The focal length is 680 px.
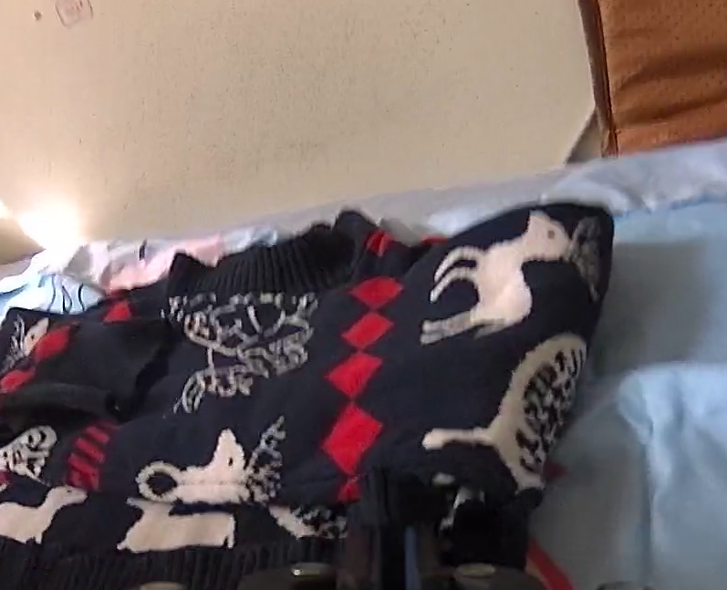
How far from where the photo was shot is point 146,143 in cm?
47.7

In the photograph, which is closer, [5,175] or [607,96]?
[607,96]

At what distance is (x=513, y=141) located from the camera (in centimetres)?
39.1

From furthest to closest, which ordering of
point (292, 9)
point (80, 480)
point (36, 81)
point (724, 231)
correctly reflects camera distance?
point (36, 81) > point (292, 9) > point (724, 231) > point (80, 480)

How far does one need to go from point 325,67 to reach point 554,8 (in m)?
0.143

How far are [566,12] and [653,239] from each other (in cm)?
13.5

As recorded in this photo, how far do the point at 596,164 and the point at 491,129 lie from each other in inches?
2.58

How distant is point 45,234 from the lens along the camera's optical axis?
1.830 ft

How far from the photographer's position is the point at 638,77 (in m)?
0.331

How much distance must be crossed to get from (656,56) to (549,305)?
185mm

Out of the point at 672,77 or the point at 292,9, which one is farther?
the point at 292,9

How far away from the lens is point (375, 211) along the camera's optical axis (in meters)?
0.446

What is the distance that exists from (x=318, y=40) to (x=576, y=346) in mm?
269

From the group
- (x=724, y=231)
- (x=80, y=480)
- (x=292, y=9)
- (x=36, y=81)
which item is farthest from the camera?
(x=36, y=81)

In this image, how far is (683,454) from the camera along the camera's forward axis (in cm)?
19.3

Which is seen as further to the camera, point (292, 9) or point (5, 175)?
point (5, 175)

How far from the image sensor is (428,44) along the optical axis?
0.378 meters

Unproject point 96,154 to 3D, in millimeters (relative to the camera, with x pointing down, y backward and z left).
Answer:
(-115, -497, 209)

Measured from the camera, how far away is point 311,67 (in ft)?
1.342

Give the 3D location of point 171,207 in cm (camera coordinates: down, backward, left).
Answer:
(-6.9, -50.0, 14.6)

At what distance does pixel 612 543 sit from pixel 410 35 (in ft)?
1.005

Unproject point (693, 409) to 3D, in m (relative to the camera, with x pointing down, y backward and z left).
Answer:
(0.036, -0.205, -0.111)

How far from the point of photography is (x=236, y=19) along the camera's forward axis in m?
0.406
